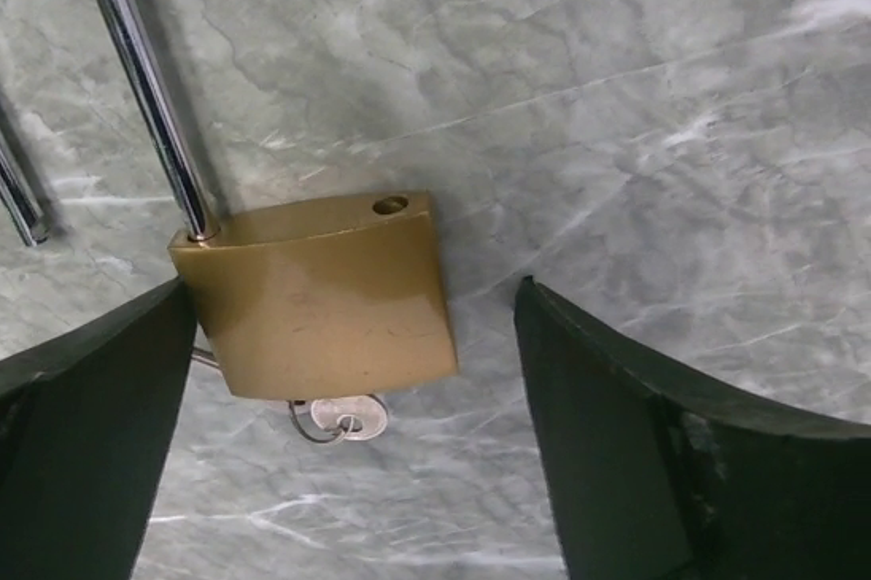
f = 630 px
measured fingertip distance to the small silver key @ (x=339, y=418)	3.9 centimeters.
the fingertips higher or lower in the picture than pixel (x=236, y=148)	Lower.
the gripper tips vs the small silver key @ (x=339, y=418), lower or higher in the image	Higher.
